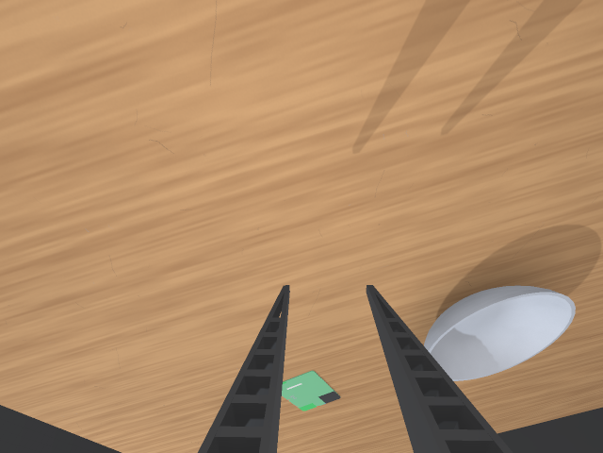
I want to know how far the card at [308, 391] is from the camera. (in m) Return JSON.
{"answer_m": 0.270}
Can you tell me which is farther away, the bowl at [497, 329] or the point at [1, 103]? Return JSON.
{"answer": "bowl at [497, 329]"}
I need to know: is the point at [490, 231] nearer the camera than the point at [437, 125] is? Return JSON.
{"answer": false}
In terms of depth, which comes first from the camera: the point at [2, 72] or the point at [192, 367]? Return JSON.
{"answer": "point at [2, 72]"}
